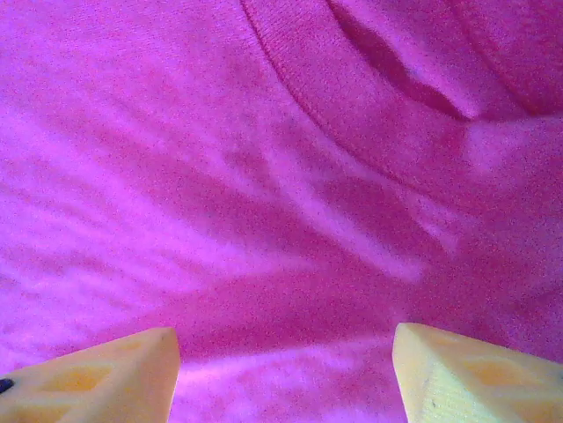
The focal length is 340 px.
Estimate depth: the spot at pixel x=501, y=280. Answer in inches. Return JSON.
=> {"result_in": 3.6}
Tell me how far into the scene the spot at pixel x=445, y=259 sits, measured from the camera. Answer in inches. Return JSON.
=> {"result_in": 3.8}
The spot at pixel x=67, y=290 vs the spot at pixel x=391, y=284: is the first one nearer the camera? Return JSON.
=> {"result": false}
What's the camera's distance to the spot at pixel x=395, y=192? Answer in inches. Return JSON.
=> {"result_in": 3.8}
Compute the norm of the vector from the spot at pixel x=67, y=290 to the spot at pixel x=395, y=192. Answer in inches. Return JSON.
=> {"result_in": 6.2}
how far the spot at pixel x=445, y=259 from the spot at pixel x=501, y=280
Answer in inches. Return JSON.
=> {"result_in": 0.6}
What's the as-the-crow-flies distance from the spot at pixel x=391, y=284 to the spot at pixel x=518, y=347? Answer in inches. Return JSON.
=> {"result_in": 1.5}
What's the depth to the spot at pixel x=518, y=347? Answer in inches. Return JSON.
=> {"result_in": 3.7}
